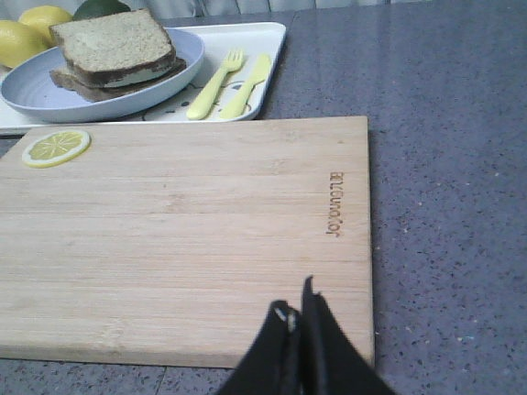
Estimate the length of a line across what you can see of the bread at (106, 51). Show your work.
Real span ≈ 10.8 cm
Edges: (65, 59), (170, 40)
Span in pixels = sqrt((170 - 65)^2 + (59 - 40)^2) = 107 px
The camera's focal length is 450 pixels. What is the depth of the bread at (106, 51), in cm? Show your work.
Depth = focal length * real span / span in pixels = 450 * 10.8 / 107 = 45.4 cm
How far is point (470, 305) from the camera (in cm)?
26.1
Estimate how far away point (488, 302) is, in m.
0.26
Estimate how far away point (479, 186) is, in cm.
34.0
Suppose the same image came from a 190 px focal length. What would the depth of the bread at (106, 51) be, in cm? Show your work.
Depth = focal length * real span / span in pixels = 190 * 10.8 / 107 = 19.2 cm
